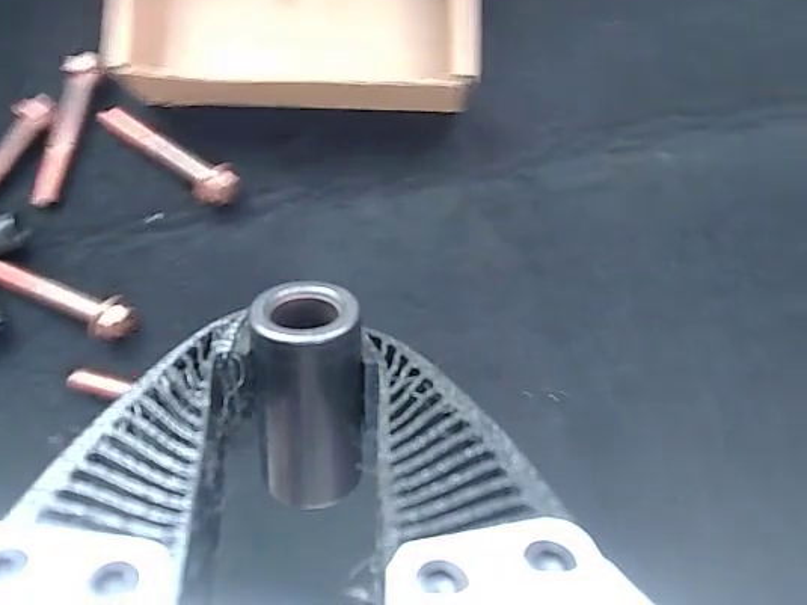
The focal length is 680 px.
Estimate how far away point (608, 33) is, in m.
0.321
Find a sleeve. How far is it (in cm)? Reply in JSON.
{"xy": [308, 396], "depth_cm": 11.9}
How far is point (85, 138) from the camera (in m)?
0.336
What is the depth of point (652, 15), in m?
0.321
